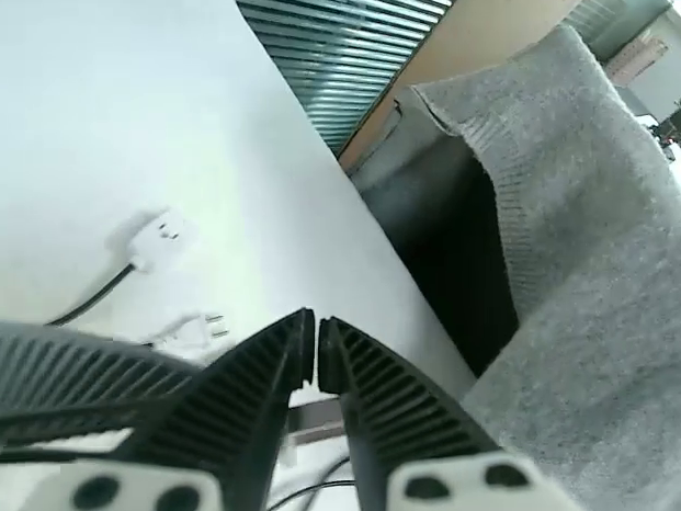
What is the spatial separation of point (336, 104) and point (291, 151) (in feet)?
2.209

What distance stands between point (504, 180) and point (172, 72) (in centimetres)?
33.5

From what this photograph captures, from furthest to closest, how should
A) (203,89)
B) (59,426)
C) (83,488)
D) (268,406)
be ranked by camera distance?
1. (203,89)
2. (59,426)
3. (268,406)
4. (83,488)

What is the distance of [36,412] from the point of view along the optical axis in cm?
11.4

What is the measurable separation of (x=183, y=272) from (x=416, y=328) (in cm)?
22.3

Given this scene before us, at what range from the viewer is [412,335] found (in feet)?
1.547

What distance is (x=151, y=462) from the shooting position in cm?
7.6

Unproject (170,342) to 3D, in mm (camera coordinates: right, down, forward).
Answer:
(-118, 61, 347)

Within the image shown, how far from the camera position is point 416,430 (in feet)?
0.283

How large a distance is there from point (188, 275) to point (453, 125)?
0.266 meters

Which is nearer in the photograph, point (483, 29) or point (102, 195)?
point (102, 195)

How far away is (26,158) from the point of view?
363 mm

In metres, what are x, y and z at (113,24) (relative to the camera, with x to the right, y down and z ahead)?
(-0.223, -0.226, 0.485)

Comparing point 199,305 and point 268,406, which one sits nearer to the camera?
point 268,406

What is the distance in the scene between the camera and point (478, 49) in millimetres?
992

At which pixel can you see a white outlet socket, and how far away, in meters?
[155,237], 0.384 meters

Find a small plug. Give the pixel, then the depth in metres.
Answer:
[195,328], 0.362 metres

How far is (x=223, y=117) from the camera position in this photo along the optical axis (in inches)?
19.50

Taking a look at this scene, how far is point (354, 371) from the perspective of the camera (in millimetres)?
103
